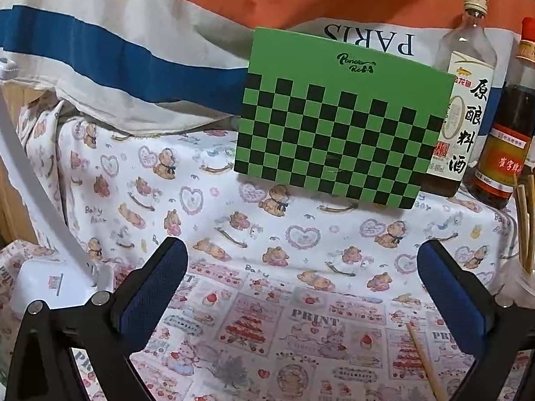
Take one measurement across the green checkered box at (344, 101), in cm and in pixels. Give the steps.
Real size ≈ 13.1 cm
Edge pixels: (323, 193), (357, 45)
Apparent size = sqrt((357 - 323)^2 + (193 - 45)^2) = 152 px
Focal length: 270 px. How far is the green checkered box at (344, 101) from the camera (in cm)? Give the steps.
Distance = focal length * real size / apparent size = 270 * 13.1 / 152 = 23.3 cm
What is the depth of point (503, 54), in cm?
25.2
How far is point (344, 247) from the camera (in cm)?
29.0
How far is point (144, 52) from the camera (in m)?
0.256
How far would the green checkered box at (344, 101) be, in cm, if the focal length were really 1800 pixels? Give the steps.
Distance = focal length * real size / apparent size = 1800 * 13.1 / 152 = 155.1 cm
